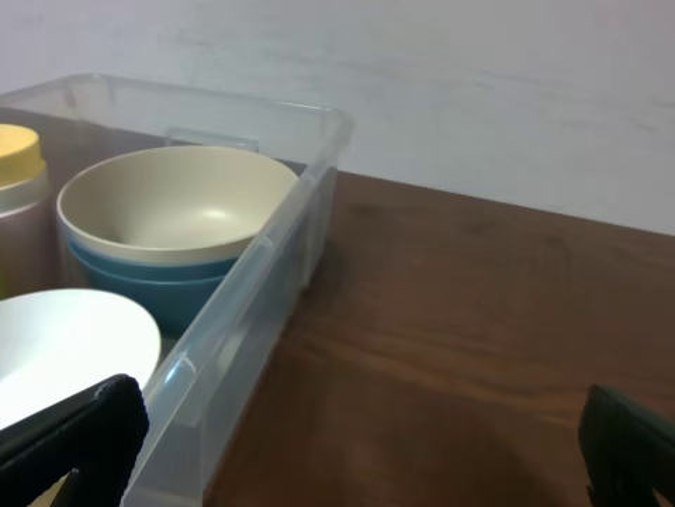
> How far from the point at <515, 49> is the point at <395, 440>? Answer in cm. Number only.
43.7
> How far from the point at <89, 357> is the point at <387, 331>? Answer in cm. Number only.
21.2
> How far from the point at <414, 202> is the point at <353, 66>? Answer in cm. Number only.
18.4
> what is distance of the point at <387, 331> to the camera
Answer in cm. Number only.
37.2
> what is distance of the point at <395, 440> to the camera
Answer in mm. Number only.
286
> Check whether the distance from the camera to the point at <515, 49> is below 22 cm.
No
